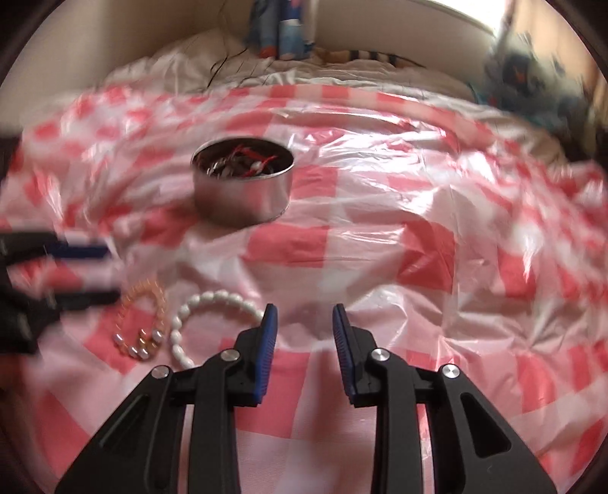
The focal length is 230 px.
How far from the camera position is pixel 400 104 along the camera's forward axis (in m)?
0.365

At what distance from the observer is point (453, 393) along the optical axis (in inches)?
2.06

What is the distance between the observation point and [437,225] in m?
0.170

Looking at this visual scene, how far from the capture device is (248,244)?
0.542 feet

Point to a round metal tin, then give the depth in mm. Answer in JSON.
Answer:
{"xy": [243, 182], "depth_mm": 169}

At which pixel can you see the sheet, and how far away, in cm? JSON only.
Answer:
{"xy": [399, 235], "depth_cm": 16.6}

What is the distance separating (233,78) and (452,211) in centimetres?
71.8

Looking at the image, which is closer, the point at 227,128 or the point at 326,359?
the point at 326,359

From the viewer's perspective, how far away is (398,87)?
1.544 ft

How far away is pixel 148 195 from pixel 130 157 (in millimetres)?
111

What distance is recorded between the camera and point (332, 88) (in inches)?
15.59

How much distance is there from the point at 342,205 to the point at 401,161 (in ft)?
0.488

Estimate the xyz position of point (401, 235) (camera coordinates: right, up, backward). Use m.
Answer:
(0.073, 0.015, -0.165)

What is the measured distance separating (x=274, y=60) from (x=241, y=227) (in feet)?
2.444

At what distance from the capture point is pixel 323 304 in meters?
0.141

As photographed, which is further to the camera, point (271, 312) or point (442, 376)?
point (271, 312)

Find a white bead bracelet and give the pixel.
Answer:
[211, 298]

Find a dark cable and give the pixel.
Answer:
[219, 69]

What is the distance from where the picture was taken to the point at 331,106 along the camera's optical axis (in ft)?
1.223

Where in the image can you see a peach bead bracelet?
(141, 319)

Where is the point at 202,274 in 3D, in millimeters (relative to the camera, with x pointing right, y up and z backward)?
(-71, -14, -151)

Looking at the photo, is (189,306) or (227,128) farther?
(227,128)
